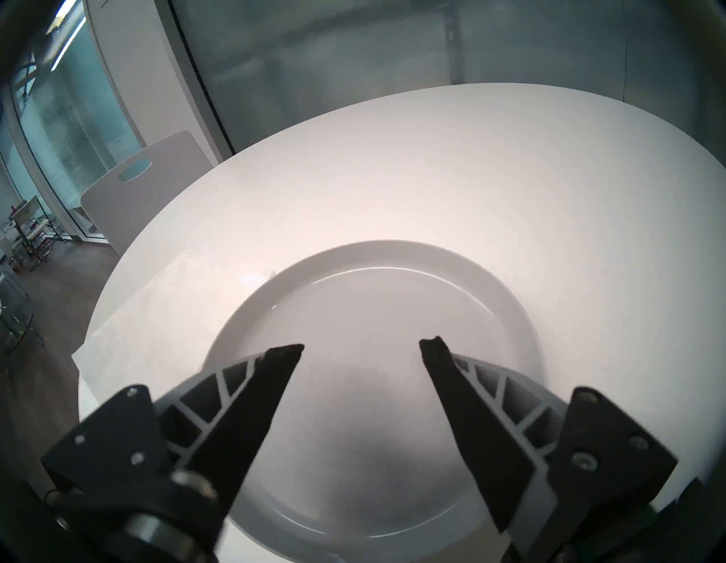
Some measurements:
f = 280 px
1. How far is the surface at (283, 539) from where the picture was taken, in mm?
98 mm
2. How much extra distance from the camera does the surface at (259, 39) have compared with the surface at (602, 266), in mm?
610 mm
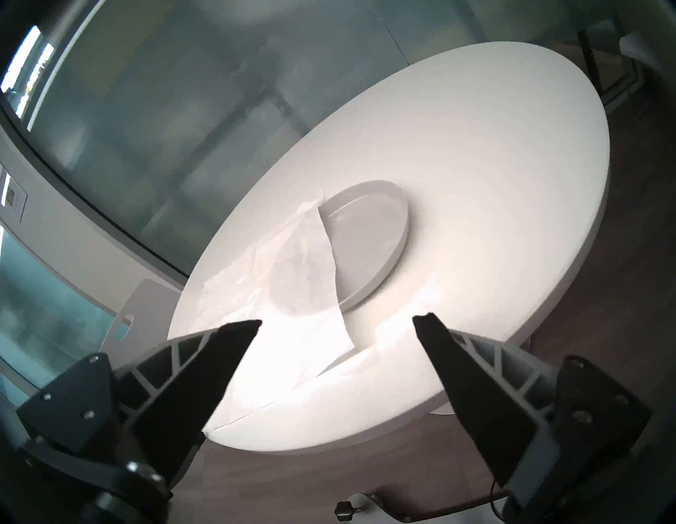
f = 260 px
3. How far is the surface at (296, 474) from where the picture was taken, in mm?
894 mm
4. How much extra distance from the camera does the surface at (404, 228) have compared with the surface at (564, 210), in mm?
70 mm
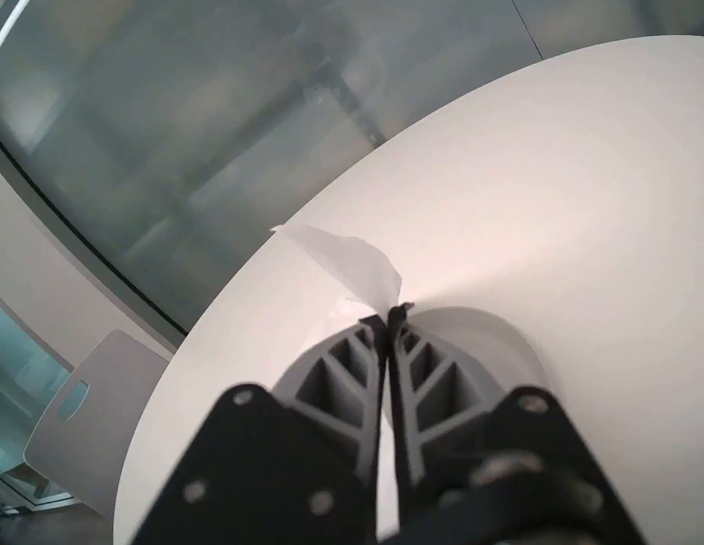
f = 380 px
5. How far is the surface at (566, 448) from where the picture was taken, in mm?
63 mm
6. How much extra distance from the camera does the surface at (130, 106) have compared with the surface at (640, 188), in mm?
665 mm
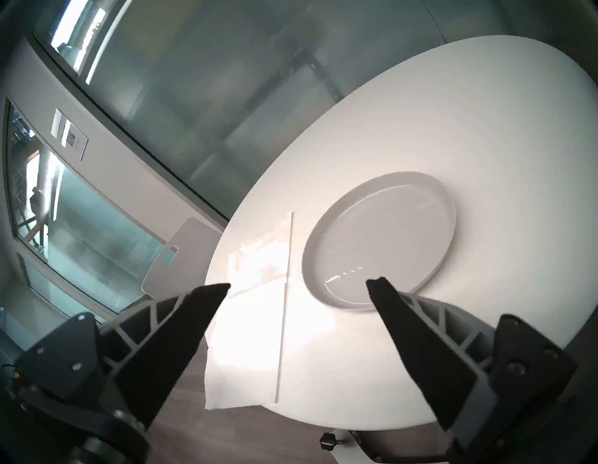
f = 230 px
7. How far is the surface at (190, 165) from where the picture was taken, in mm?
1182 mm
